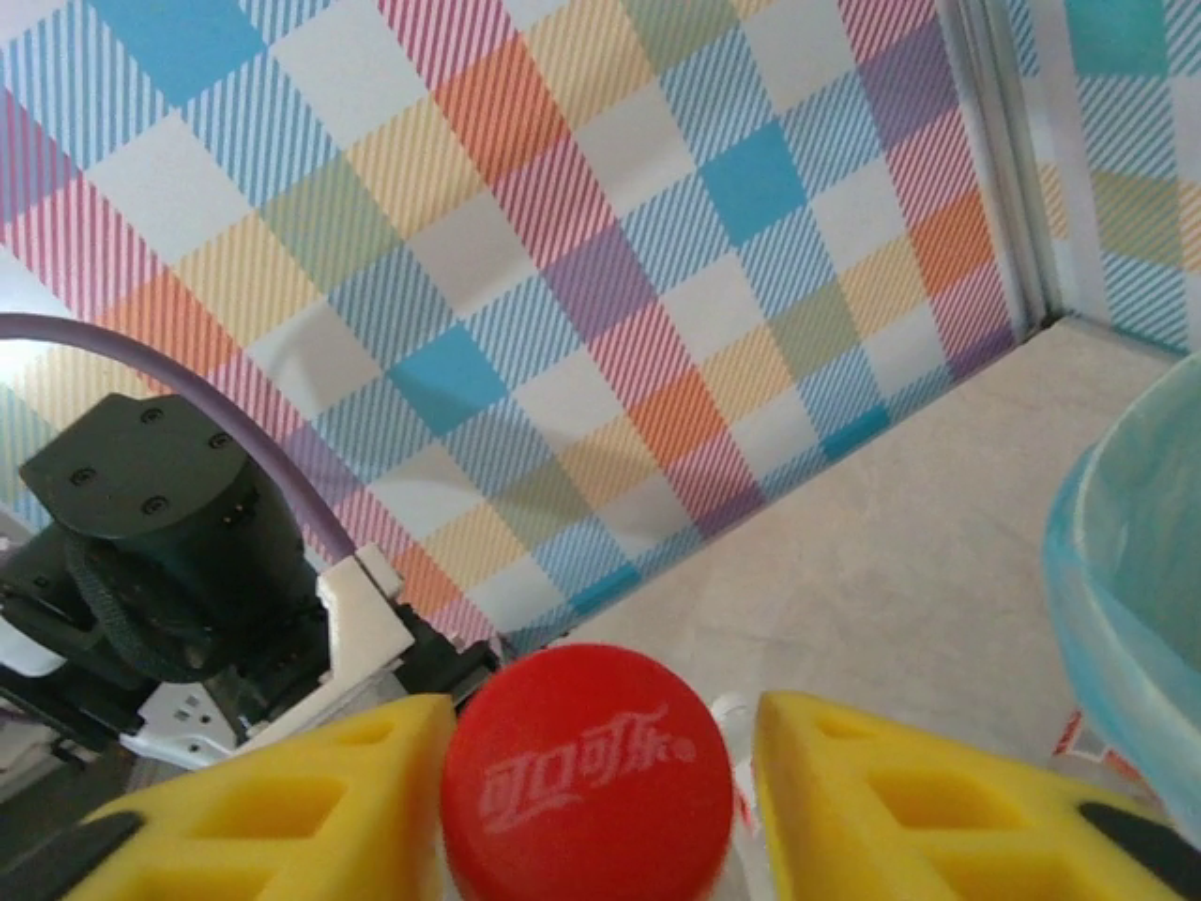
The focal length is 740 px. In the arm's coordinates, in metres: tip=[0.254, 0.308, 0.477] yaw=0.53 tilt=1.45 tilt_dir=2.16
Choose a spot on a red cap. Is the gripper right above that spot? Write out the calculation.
Red cap: at (590, 787)
Going straight down, the gripper lands: below the image
Gap right in the image ≈ 0.006 m
Gap up in the image ≈ -0.019 m, ignoring height (the point only appears above the landing spot because of the viewpoint)
Image right, in the arm's axes = (cos(yaw), sin(yaw)) = (cos(0.53), sin(0.53)) = (0.863, 0.506)
Image up, in the arm's axes = (-sin(yaw), cos(yaw)) = (-0.506, 0.863)
Move = gap right × image right + gap up × image up = 0.006 × (0.863, 0.506) + (-0.019) × (-0.506, 0.863) = (0.015, -0.013) m
Target = tip + move = (0.254, 0.308) + (0.015, -0.013) = (0.269, 0.295) m
Length of the move = √(0.015² + (-0.013)²) = 0.01985 m
Lined up (within 0.02 m)? 0.01985 < 0.02, so yes
